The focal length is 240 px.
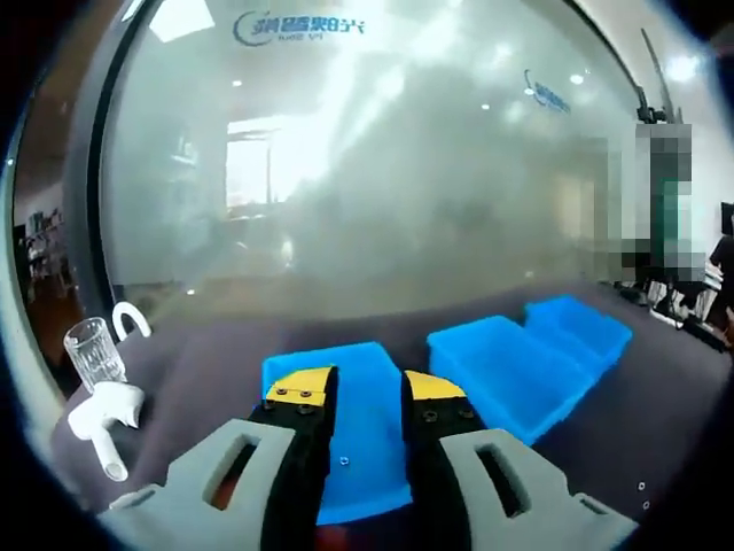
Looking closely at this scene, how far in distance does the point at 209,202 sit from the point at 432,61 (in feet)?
1.512

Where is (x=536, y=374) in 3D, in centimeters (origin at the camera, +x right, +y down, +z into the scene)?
(18.1, 12.2, 20.8)

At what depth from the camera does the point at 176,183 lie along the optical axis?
279 millimetres

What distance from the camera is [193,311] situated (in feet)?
1.132

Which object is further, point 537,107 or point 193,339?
point 537,107

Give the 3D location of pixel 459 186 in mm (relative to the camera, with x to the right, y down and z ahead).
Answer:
(156, -144, 412)

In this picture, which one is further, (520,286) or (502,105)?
(520,286)

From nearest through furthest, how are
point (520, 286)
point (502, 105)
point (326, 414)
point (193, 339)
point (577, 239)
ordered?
point (326, 414) < point (193, 339) < point (502, 105) < point (520, 286) < point (577, 239)

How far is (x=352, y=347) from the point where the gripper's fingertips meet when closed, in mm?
116

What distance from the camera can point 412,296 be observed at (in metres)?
0.451

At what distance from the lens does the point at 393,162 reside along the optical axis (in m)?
0.369

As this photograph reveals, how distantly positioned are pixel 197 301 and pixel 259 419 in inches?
15.34

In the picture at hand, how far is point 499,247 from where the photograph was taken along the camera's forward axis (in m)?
0.480

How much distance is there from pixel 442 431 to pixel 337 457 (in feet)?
0.493

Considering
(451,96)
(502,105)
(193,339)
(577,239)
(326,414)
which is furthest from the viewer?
(577,239)

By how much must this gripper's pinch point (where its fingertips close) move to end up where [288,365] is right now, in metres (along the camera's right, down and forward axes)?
(-0.079, 0.045, 0.086)

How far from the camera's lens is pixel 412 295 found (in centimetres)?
45.1

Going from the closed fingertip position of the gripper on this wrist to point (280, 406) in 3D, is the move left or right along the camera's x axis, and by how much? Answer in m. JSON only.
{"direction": "left", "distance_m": 0.031}

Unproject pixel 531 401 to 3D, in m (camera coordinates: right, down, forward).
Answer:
(0.167, 0.144, 0.190)

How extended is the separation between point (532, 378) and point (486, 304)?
248mm

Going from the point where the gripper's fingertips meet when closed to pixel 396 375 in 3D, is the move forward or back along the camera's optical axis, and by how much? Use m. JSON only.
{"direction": "forward", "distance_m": 0.087}

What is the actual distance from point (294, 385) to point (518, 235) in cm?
55.6

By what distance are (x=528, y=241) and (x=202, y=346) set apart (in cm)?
69.0

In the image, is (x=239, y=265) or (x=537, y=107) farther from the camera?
(x=537, y=107)

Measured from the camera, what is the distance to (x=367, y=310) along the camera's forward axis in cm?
43.2

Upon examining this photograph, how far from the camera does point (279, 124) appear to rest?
11.94 inches

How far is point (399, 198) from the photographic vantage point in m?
0.389
